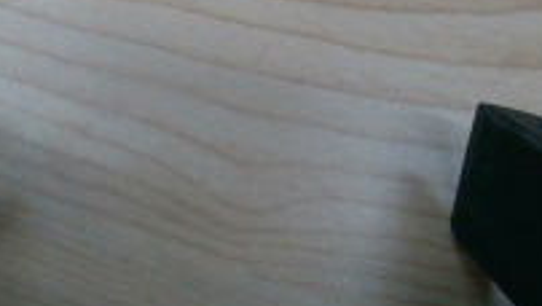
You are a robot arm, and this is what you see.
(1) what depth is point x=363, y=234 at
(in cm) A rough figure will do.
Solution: 11 cm
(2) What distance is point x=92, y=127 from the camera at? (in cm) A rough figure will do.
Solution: 11 cm
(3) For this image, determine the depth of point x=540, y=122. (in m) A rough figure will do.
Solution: 0.09 m
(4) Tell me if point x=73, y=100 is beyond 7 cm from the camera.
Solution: yes
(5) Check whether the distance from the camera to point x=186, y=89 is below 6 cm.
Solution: no
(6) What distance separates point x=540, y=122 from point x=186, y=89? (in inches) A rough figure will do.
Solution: 2 in
